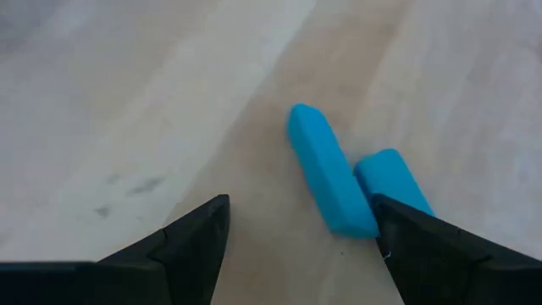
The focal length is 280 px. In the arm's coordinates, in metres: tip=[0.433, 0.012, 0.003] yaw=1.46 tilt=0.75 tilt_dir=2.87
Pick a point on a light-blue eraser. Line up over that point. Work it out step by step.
Light-blue eraser: pixel (341, 202)
Spot straight below the gripper: (293, 207)
Gap right in the image ≈ 0.013 m
Gap up in the image ≈ -0.003 m
Image right, in the arm's axes = (cos(yaw), sin(yaw)) = (cos(1.46), sin(1.46)) = (0.111, 0.994)
Image up, in the arm's axes = (-sin(yaw), cos(yaw)) = (-0.994, 0.111)
Move = gap right × image right + gap up × image up = 0.013 × (0.111, 0.994) + (-0.003) × (-0.994, 0.111) = (0.004, 0.013) m
Target = tip + move = (0.433, 0.012) + (0.004, 0.013) = (0.437, 0.025) m
Distance to move = √(0.004² + 0.013²) = 0.014 m
Lined up to begin with (within 0.02 m)? 0.014 < 0.02, so yes
